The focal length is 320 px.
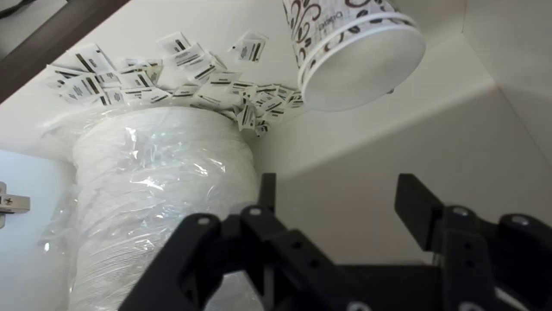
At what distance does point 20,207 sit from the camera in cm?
36.2

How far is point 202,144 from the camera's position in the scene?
14.35 inches

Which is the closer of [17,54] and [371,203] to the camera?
[17,54]

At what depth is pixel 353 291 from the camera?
0.074 meters

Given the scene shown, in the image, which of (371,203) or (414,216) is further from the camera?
(371,203)

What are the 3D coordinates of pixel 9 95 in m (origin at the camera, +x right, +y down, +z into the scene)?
(-0.265, -0.061, 0.313)

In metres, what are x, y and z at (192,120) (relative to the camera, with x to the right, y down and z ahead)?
(-0.103, -0.044, 0.381)

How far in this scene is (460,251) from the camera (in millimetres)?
91

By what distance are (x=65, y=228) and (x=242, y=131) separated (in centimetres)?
26.0

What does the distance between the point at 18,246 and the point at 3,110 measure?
14.8 cm

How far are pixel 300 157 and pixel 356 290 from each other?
43.8cm

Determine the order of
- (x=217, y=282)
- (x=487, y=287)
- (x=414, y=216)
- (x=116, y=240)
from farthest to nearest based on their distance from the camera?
(x=116, y=240)
(x=414, y=216)
(x=217, y=282)
(x=487, y=287)

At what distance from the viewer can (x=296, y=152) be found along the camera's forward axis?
51.5 centimetres

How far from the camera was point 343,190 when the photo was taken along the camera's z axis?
1.557ft

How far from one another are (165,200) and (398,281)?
0.893 ft

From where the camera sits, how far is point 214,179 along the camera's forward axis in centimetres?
34.6

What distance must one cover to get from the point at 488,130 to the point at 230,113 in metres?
0.343

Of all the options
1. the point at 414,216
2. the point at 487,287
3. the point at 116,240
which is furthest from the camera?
the point at 116,240

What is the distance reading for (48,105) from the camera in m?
0.332

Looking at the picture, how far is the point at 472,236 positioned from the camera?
0.327ft

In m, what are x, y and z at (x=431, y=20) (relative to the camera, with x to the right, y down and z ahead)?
(0.195, -0.174, 0.404)

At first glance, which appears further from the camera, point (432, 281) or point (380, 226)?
point (380, 226)

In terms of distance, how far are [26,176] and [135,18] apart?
0.862 ft
